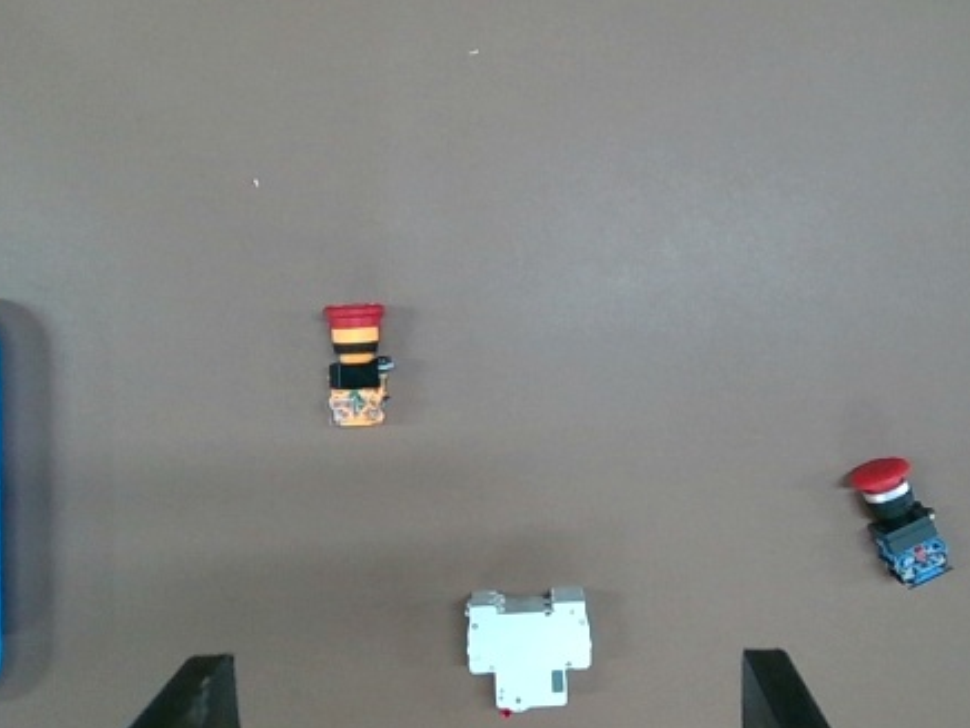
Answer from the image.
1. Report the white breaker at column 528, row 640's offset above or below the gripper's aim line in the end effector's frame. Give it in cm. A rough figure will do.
The gripper should go 16 cm down.
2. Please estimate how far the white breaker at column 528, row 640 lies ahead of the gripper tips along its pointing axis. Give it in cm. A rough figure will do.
36 cm ahead.
